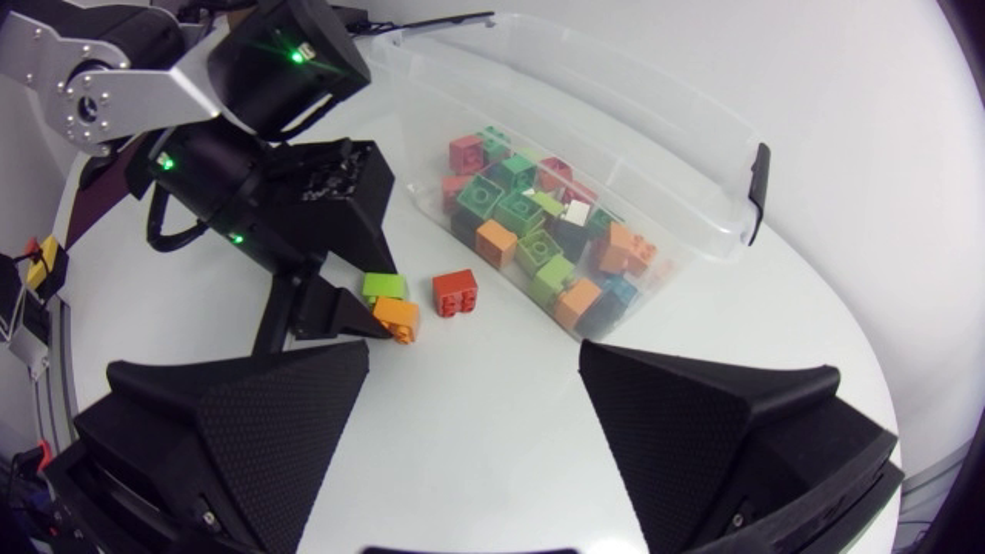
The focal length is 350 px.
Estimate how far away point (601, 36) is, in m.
0.468
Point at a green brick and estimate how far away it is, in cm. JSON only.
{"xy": [539, 248], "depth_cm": 24.3}
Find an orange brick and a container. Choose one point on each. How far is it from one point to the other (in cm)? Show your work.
Orange brick: pixel (494, 237), depth ≈ 28.1 cm
Container: pixel (587, 170), depth ≈ 15.3 cm
Offset in the image plane ≈ 4.4 cm
Depth offset = 28.1 − 15.3 = 12.8 cm
Straight-line distance = √(offset in the image plane² + depth offset²) = √(4.4² + 12.8²) = 13.5 cm
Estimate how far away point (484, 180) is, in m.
0.242
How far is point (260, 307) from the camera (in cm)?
27.0
